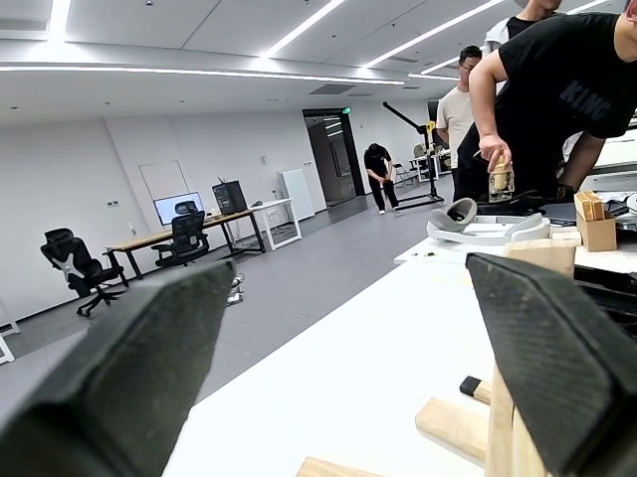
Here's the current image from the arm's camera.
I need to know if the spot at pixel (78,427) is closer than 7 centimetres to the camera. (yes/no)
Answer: Yes
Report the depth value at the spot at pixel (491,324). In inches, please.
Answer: 3
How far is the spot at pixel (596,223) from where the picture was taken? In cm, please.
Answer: 63
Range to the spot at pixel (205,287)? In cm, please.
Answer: 8
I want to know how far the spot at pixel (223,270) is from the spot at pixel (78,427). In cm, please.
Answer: 5
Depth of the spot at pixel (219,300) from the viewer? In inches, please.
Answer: 3
